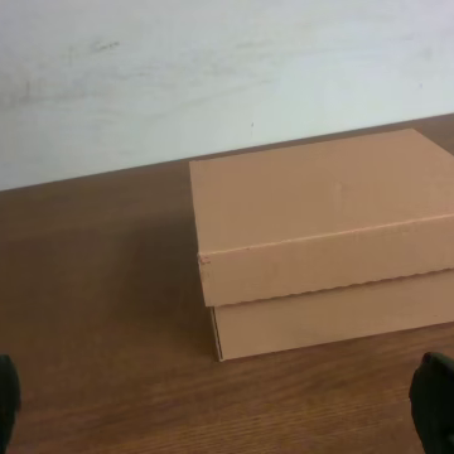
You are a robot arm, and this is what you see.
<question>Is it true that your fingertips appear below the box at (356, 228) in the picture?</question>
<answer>Yes.</answer>
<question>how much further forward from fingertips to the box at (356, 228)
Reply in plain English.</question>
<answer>Looking down the gripper's axis, the fingertips are behind the box at (356, 228) by 14.5 centimetres.</answer>
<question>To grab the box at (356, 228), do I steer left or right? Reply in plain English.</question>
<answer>Relative to my fingers, the box at (356, 228) is on my right.</answer>
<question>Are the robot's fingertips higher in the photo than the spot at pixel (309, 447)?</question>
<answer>Yes.</answer>
